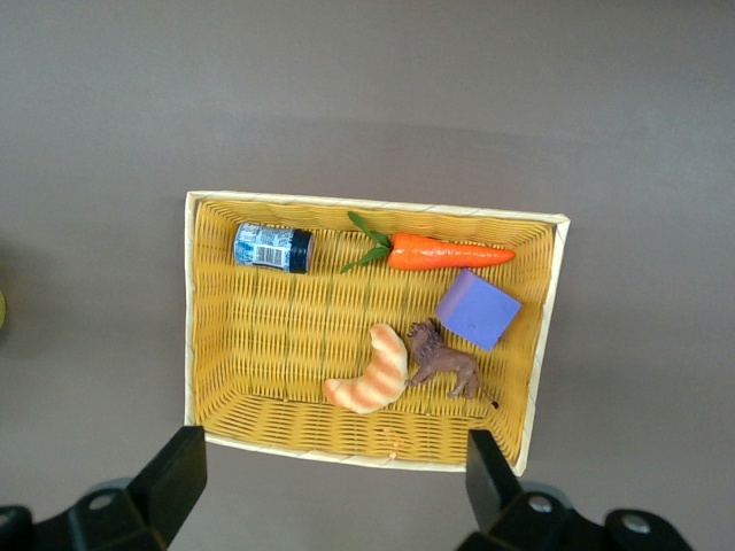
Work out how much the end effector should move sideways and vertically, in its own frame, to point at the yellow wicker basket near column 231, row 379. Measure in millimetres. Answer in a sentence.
Move the gripper 157 millimeters left and 110 millimeters down.
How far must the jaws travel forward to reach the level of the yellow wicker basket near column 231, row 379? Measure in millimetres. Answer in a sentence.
I'd say 373 millimeters.
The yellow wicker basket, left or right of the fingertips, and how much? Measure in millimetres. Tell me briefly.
Estimate: 157 millimeters left.
